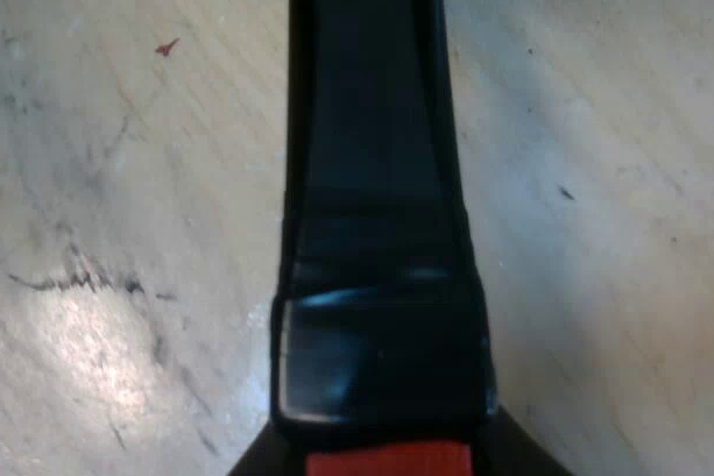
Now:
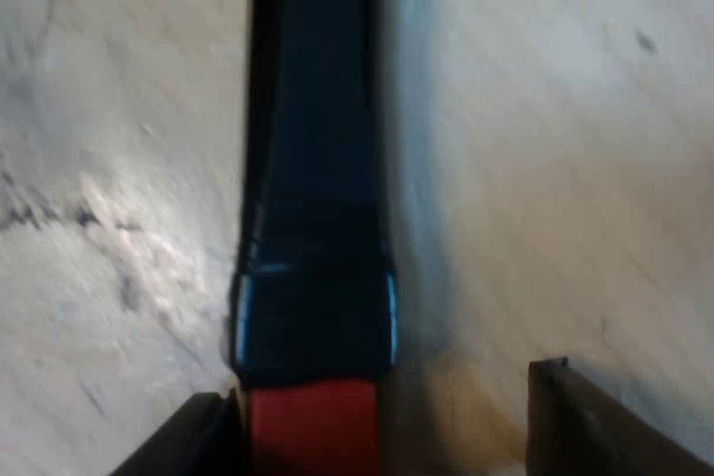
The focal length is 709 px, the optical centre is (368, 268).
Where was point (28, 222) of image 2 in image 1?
[86, 286]
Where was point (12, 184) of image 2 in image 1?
[77, 254]
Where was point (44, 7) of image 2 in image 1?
[121, 121]
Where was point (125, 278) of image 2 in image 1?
[158, 338]
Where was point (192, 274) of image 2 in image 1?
[212, 339]
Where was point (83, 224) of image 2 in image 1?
[130, 291]
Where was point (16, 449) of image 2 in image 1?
[48, 473]
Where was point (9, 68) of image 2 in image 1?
[87, 164]
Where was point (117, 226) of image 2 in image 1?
[157, 295]
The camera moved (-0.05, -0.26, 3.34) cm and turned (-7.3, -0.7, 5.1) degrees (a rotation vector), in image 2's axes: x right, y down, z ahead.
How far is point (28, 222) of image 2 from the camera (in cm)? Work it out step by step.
In image 1: (86, 286)
Lens distortion: small
Without the rotation = (86, 286) rotated by (7.3, 0.7, -5.1) degrees = (94, 220)
Disparity in x = 94 - 28 = 66 px
Pixels from centre = 94 - 368 = -274 px
Depth = (focal length * move right - pixels from centre * move ahead) / disparity = (709 * (-0.05) - (-274) * 3.34) / 66 = (-35.45 - (-915.16)) / 66 = 879.71 / 66 = 13.3 cm
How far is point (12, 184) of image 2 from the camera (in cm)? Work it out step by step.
In image 1: (77, 254)
Lens distortion: small
Without the rotation = (77, 254) rotated by (7.3, 0.7, -5.1) degrees = (81, 189)
Disparity in x = 81 - 12 = 69 px
Pixels from centre = 81 - 368 = -287 px
Depth = (focal length * move right - pixels from centre * move ahead) / disparity = (709 * (-0.05) - (-287) * 3.34) / 69 = (-35.45 - (-958.58)) / 69 = 923.13 / 69 = 13.4 cm
